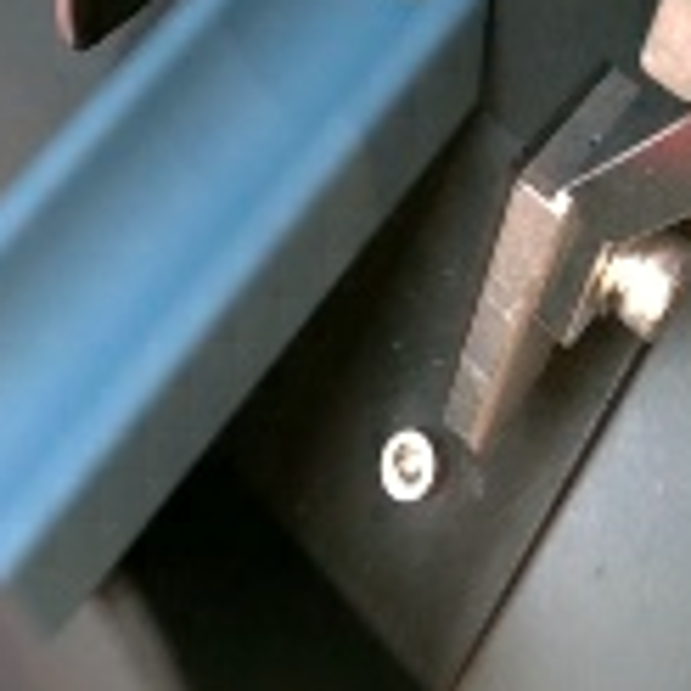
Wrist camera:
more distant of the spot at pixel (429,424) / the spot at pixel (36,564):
The spot at pixel (429,424).
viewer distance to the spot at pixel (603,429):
15.9 cm.
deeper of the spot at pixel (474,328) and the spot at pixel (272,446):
The spot at pixel (272,446).
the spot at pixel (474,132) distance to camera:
16.2 cm.
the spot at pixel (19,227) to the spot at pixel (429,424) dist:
7.8 cm.
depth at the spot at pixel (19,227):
12.8 cm.
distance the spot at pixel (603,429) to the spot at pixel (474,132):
4.5 cm.
